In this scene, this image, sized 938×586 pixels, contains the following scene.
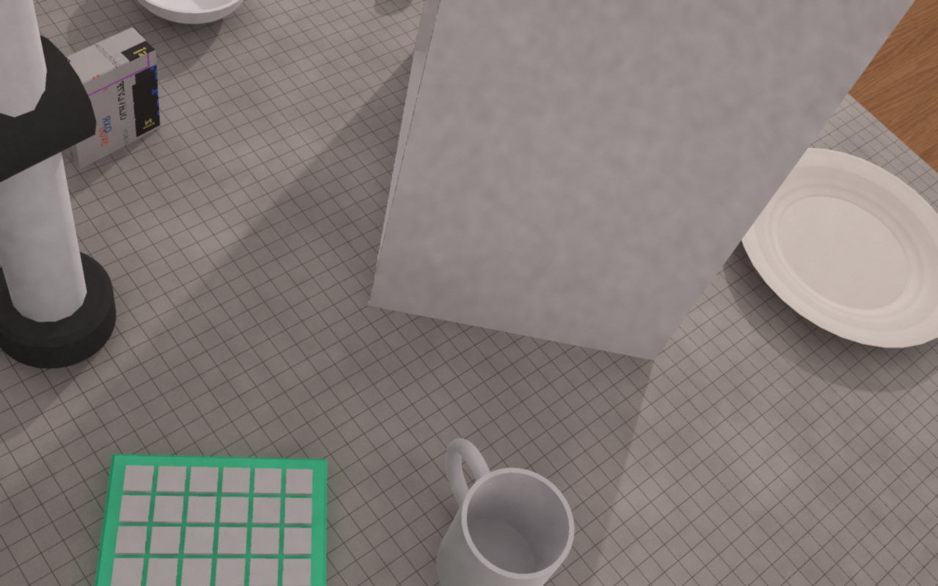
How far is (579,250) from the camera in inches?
25.66

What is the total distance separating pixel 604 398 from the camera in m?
0.725

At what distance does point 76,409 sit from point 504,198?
0.300 meters

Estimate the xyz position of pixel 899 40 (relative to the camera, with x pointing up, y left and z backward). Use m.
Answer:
(0.661, -1.128, -2.651)

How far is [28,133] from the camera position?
48.9cm

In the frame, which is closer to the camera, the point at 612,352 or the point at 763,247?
the point at 612,352

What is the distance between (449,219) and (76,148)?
0.935 feet

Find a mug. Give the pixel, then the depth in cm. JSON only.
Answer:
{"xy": [502, 525], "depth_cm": 65.1}

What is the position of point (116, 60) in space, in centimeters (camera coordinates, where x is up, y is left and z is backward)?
(16.0, 24.2, -69.6)

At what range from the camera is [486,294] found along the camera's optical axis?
2.302 feet

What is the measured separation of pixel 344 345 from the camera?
0.704m

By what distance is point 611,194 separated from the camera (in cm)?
60.5

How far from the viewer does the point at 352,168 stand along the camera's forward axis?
2.604 ft

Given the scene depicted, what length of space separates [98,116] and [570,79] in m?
0.363

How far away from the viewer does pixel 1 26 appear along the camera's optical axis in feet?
1.447

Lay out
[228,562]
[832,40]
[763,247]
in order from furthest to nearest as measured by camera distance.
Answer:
[763,247]
[228,562]
[832,40]

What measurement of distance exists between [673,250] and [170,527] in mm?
350

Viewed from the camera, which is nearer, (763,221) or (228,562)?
(228,562)

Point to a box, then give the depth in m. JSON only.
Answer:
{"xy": [117, 94], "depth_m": 0.712}
